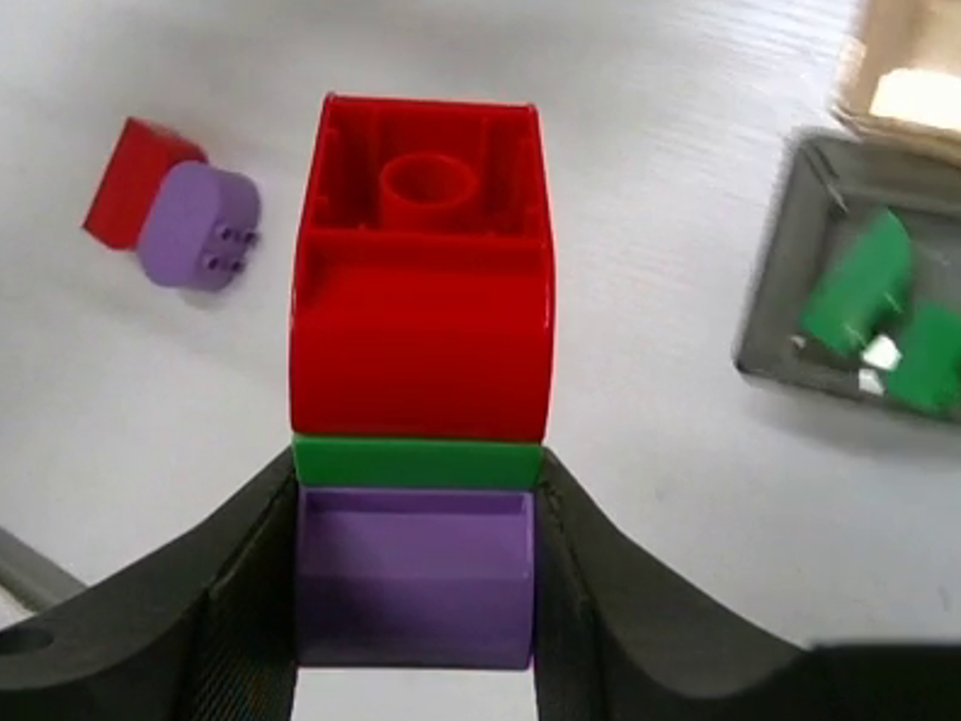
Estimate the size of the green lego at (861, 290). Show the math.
True span: about 4.4 cm
Edge pixels: (818, 340), (908, 239)
Span in pixels = sqrt((908 - 818)^2 + (340 - 239)^2) = 135 px
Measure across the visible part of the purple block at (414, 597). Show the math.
True span: about 2.3 cm
Edge pixels: (414, 491), (414, 666)
Span in pixels = 666 - 491 = 175 px
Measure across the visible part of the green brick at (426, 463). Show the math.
True span: about 3.2 cm
Edge pixels: (294, 460), (539, 467)
Span in pixels = sqrt((539 - 294)^2 + (467 - 460)^2) = 245 px
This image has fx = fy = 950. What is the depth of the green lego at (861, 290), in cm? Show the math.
Distance from the camera = focal length * true span / span in pixels = 950 * 4.4 / 135 = 31.0 cm
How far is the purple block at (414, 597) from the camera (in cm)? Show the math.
Distance from the camera = focal length * true span / span in pixels = 950 * 2.3 / 175 = 12.5 cm
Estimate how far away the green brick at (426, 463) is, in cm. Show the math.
Distance from the camera = focal length * true span / span in pixels = 950 * 3.2 / 245 = 12.4 cm
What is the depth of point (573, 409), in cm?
39.9
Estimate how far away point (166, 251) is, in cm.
45.9
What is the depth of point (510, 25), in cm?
41.3
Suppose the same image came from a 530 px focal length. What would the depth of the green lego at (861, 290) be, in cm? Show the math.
Distance from the camera = focal length * true span / span in pixels = 530 * 4.4 / 135 = 17.3 cm
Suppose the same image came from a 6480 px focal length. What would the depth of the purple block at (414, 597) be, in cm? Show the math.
Distance from the camera = focal length * true span / span in pixels = 6480 * 2.3 / 175 = 85.2 cm
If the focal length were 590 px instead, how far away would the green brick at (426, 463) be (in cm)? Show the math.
Distance from the camera = focal length * true span / span in pixels = 590 * 3.2 / 245 = 7.7 cm
